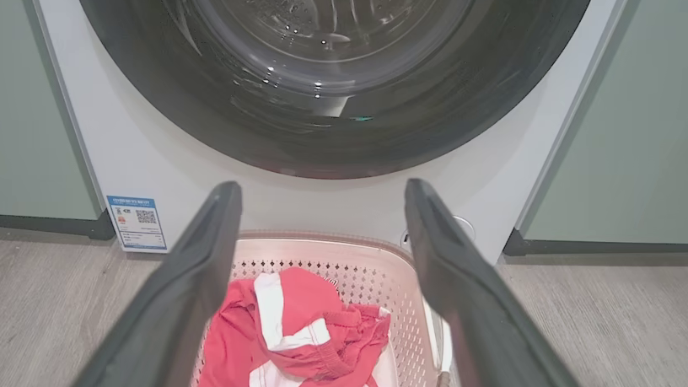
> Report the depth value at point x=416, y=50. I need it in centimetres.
roughly 46.9 centimetres
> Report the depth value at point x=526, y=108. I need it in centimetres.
roughly 50.9 centimetres
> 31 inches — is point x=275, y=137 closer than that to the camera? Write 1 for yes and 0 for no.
1
